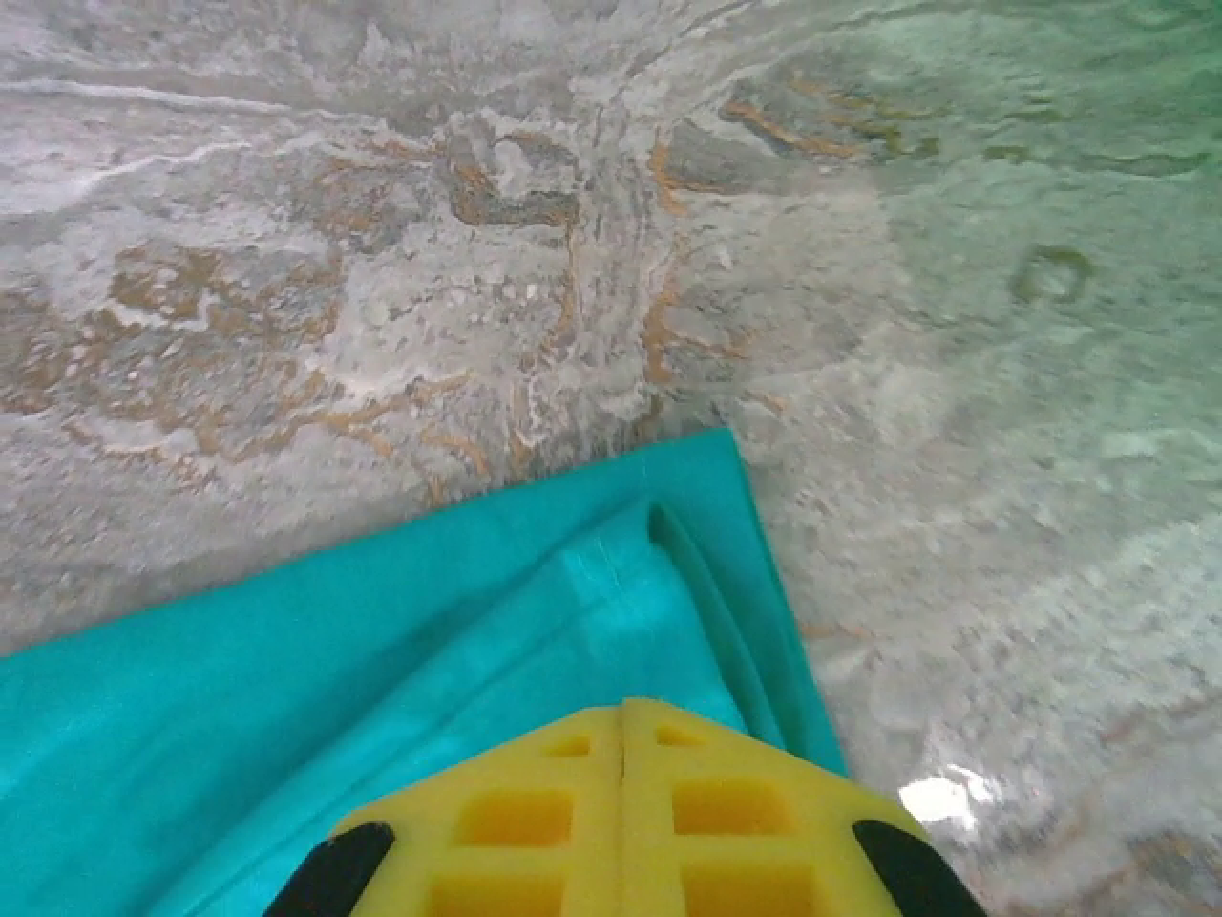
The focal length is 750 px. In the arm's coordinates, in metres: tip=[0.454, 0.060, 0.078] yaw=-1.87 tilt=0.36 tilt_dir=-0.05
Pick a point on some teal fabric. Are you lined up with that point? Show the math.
Teal fabric: pixel (188, 740)
Going straight down, the gripper lands at: (645, 617)
Error right in the picture: about -0.098 m
Error up in the picture: about -0.028 m
Picture right, in the arm's axes = (cos(yaw), sin(yaw)) = (cos(-1.87), sin(-1.87)) = (-0.295, -0.956)
Picture up, in the arm's axes = (-sin(yaw), cos(yaw)) = (0.956, -0.295)
Move = error right * picture right + error up * picture up = -0.098 * (-0.295, -0.956) + (-0.028) * (0.956, -0.295) = (0.002, 0.102) m
Goal = tip + move = (0.454, 0.060) + (0.002, 0.102) = (0.456, 0.162) m
Distance to move = sqrt(0.002^2 + 0.102^2) = 0.102 m
Lined up (within 0.02 m)? 0.102 >= 0.02, so no
